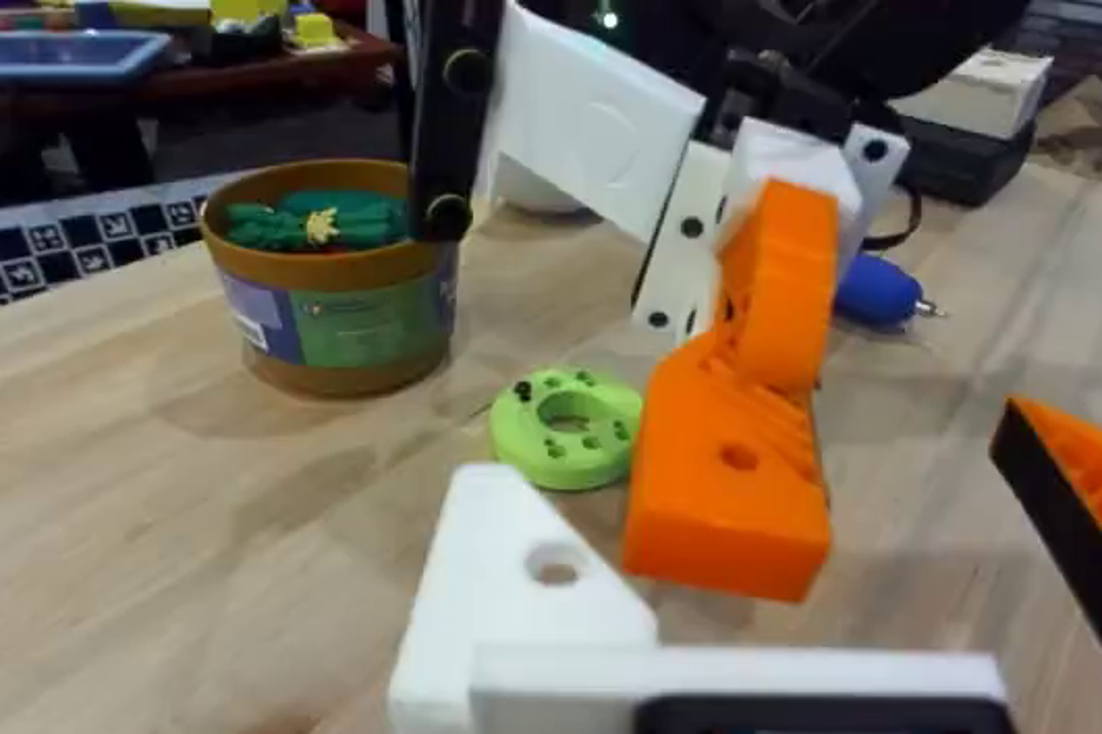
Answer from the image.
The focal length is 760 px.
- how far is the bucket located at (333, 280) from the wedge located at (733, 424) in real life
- Somewhere around 0.297 m.
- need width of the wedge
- Around 0.038 m, I'd say.
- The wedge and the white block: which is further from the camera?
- That would be the wedge.
